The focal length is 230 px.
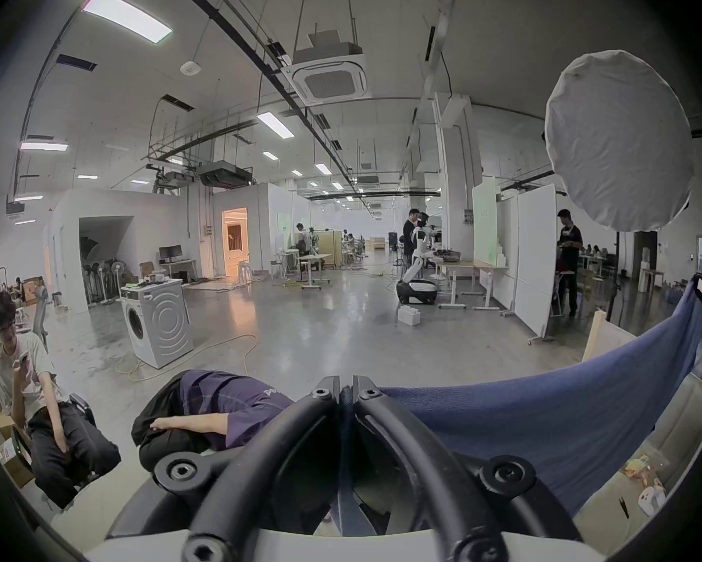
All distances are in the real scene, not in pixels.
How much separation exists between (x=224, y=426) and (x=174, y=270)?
278.21 inches

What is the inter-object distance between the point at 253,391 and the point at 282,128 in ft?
15.219

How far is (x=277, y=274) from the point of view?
6.561 m

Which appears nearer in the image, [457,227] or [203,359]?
[203,359]

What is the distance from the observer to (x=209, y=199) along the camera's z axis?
6.282 metres

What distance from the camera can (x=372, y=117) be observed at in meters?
5.543

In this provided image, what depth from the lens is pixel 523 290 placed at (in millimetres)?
2596

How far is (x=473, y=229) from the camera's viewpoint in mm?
5086

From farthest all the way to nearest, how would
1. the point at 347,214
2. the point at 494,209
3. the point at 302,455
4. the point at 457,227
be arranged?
the point at 347,214 > the point at 457,227 > the point at 494,209 > the point at 302,455

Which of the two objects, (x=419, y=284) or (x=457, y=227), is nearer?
(x=419, y=284)

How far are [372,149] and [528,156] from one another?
16.428 ft

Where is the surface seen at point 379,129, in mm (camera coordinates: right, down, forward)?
(895, -4607, 5923)

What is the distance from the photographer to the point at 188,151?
505.6cm

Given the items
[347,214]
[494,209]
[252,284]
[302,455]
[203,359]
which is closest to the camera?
[302,455]

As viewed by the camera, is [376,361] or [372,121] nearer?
[376,361]

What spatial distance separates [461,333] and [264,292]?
4.220m

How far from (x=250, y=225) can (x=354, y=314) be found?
4.885 metres

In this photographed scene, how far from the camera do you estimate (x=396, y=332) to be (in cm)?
283.2

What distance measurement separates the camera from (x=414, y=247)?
12.606 ft

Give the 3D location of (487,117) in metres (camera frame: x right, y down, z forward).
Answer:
(4.014, -4.732, 4.717)

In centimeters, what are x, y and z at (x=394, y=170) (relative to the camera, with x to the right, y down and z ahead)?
(152.0, -378.1, 715.8)

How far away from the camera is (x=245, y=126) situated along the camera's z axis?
365.5 cm

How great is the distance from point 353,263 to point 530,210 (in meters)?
5.163
